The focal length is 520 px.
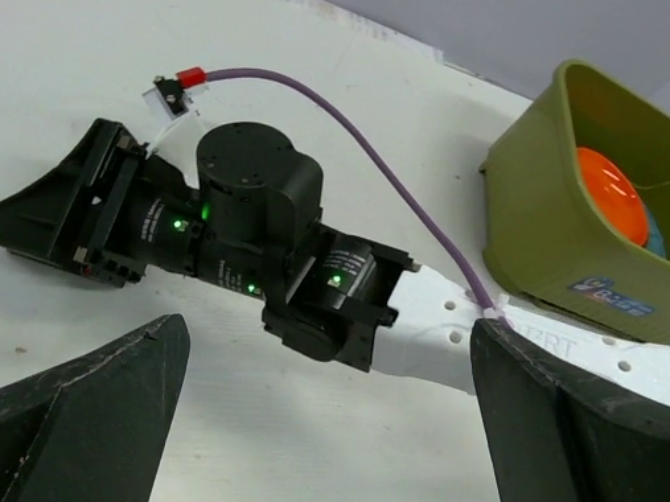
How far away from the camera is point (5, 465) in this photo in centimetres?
7.3

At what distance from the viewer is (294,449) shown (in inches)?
16.73

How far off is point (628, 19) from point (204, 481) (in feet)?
2.877

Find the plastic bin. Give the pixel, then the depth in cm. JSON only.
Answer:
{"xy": [554, 200], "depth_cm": 53.0}

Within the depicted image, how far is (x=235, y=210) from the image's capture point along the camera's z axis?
293mm

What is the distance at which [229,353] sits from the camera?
43.8cm

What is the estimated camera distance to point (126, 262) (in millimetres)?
362

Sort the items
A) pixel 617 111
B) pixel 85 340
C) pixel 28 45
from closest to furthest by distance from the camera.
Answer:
pixel 85 340
pixel 28 45
pixel 617 111

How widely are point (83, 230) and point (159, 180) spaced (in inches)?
2.30

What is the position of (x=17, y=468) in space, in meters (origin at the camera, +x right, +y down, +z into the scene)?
(-0.047, 0.032, 0.075)

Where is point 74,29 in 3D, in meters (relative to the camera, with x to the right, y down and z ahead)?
(-0.255, -0.217, 0.517)

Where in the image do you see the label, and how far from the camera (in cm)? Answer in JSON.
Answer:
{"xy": [609, 295], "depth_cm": 58.0}

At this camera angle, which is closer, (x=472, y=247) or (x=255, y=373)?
(x=255, y=373)

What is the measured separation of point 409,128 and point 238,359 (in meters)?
0.394

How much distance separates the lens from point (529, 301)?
0.636m

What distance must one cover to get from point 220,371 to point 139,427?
319 millimetres

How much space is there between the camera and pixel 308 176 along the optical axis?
295mm

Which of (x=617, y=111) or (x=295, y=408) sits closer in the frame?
(x=295, y=408)

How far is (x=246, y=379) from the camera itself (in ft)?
1.424
